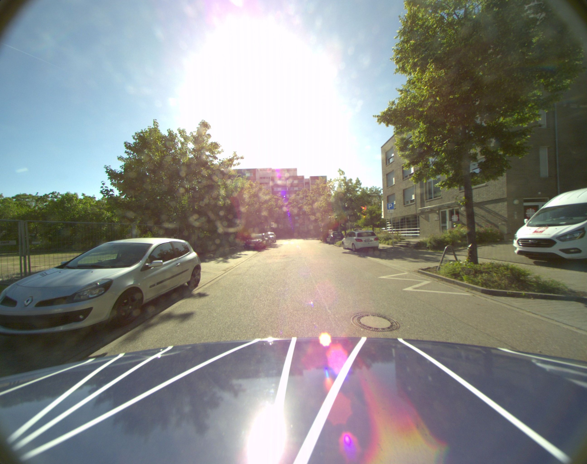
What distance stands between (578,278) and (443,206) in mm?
12531

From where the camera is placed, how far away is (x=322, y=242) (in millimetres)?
28462

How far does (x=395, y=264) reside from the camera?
9.69 meters

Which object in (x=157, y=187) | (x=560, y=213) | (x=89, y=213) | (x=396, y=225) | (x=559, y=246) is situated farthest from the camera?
(x=89, y=213)

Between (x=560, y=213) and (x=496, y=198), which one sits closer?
(x=560, y=213)

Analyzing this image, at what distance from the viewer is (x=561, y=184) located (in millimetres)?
11974

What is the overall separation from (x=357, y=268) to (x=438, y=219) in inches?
513

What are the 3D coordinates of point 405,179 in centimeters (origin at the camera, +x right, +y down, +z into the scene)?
(1206, -592, 2233)

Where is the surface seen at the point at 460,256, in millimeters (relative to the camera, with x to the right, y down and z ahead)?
(8519, 1134, 10586)

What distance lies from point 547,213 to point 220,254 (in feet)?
55.7

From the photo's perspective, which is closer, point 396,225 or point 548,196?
point 548,196

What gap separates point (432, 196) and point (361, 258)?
1201 cm

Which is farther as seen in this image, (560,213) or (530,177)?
(530,177)

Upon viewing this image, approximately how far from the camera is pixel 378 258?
38.9 ft

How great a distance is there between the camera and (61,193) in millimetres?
37984

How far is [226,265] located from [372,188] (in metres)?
63.9

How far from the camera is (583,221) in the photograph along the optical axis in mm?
6493

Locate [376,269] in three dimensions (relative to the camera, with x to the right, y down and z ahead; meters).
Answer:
(3.44, 1.49, 8.64)

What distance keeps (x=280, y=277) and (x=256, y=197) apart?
24.5 metres

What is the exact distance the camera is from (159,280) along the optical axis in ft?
14.7

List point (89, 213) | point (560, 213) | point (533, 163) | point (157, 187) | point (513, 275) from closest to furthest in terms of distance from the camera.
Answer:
point (513, 275)
point (560, 213)
point (157, 187)
point (533, 163)
point (89, 213)

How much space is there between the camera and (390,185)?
85.7 feet

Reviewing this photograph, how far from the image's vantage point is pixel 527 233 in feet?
24.7
